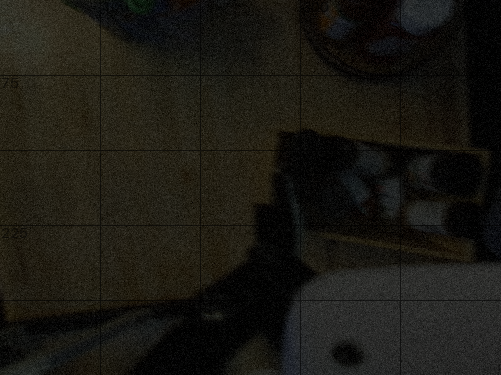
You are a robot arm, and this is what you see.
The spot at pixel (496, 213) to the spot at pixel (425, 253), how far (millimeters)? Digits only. 368
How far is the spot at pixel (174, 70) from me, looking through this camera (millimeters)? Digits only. 556
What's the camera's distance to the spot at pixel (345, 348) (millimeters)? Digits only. 74
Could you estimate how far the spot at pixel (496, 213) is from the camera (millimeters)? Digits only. 155
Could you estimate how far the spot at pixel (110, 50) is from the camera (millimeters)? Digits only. 546
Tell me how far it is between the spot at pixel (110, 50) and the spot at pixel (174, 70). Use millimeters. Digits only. 101
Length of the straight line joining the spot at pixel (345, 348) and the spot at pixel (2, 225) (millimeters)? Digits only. 631
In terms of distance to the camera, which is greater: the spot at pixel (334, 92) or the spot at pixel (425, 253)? spot at pixel (334, 92)
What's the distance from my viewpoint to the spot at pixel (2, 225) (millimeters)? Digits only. 559
